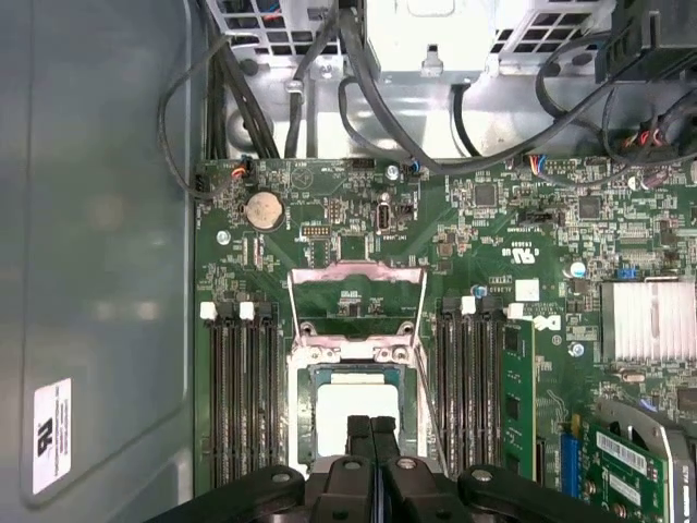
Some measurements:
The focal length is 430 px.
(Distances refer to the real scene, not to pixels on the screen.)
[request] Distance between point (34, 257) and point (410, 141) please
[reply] My estimate is 0.153 m.
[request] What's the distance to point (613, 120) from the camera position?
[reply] 0.247 m, roughly.
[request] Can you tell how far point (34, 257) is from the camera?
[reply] 0.117 m, roughly.
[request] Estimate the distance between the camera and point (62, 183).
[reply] It's 0.129 m away.
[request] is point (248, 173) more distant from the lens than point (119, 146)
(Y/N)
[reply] Y
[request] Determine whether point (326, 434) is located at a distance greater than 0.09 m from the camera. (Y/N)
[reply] Y
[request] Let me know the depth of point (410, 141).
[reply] Roughly 0.202 m from the viewpoint.
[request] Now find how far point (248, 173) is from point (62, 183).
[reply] Around 0.108 m.
